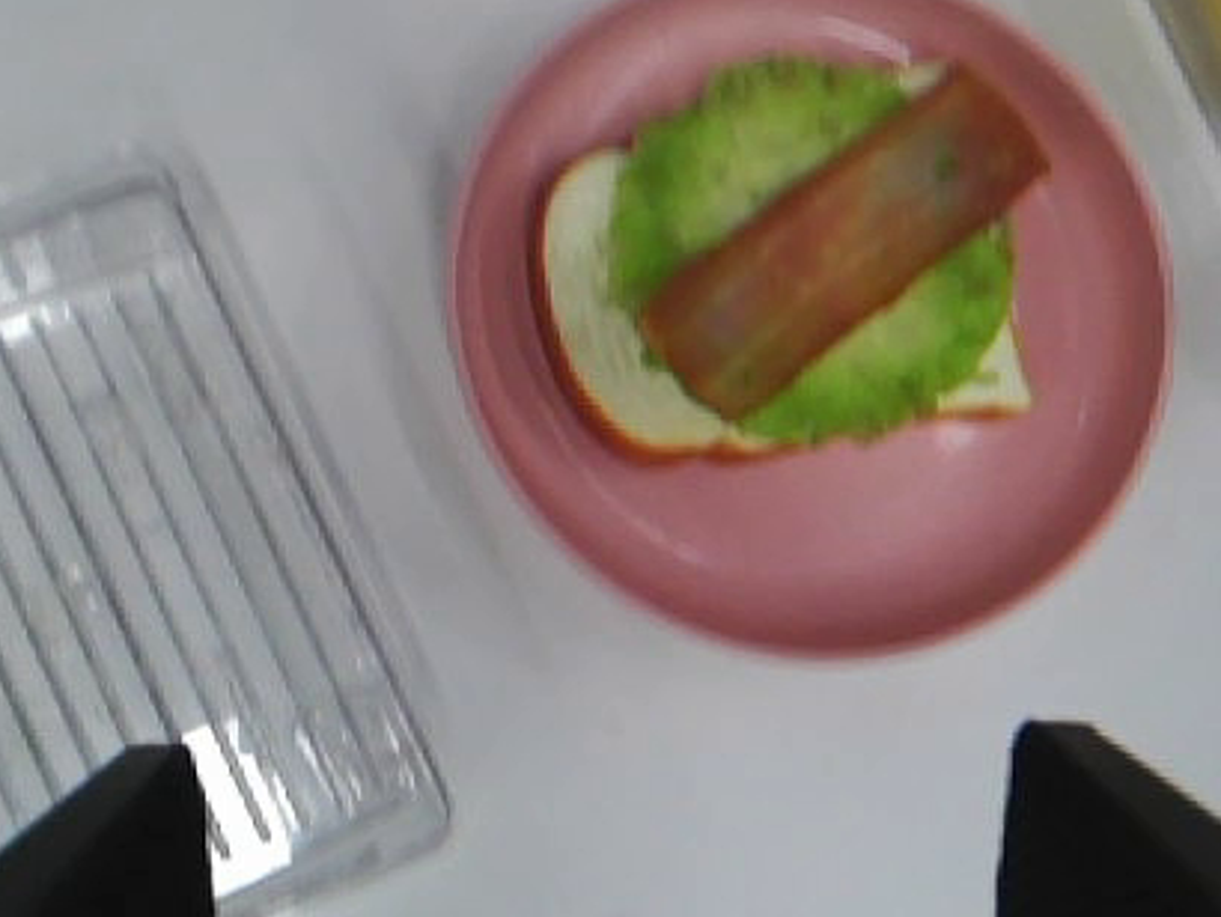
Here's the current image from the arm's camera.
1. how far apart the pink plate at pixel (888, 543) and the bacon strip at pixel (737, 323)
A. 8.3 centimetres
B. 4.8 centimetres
A
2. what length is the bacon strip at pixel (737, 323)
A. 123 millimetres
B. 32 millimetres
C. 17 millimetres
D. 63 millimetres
A
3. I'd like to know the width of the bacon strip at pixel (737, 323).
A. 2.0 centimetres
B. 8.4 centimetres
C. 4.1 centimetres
C
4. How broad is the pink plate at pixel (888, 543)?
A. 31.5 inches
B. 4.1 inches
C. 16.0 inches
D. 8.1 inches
D
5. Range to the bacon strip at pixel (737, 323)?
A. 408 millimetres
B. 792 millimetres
A
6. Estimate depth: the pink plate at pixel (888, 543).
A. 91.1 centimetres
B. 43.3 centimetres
B
